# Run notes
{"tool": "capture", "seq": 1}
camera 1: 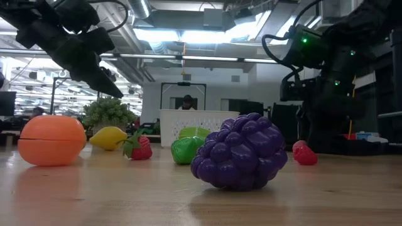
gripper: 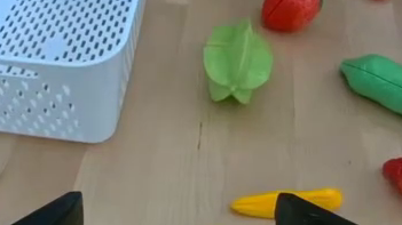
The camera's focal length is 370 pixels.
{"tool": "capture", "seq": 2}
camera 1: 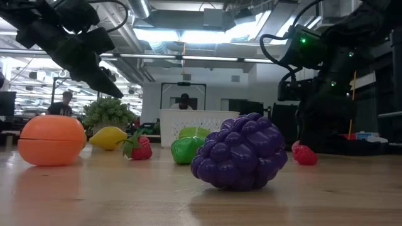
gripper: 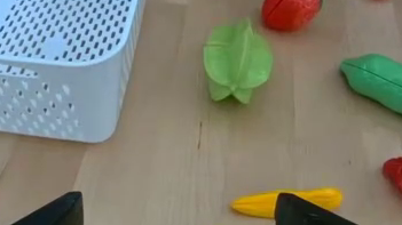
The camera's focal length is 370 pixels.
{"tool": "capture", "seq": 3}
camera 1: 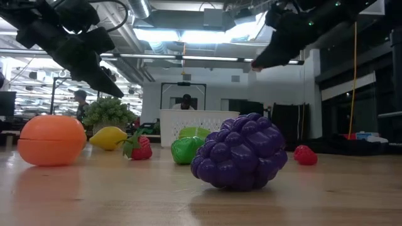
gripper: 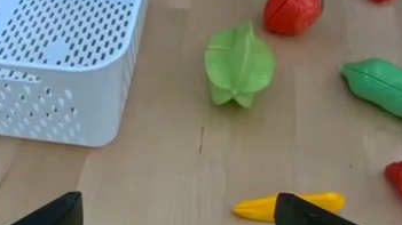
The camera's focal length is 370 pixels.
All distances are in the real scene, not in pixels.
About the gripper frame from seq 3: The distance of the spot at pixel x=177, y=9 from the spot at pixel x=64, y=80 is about 19.5 cm.
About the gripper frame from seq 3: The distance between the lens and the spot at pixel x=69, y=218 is 8.5 cm.
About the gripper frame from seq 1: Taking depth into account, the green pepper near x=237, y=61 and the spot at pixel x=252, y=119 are 4.5 cm apart.
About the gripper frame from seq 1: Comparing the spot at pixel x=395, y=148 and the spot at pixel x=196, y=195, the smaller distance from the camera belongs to the spot at pixel x=196, y=195.
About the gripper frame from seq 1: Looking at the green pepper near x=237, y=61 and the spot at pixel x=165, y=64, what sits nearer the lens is the green pepper near x=237, y=61.
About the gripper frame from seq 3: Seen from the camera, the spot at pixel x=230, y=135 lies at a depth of 26.6 cm.
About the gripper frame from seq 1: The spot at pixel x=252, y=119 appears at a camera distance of 27.6 cm.
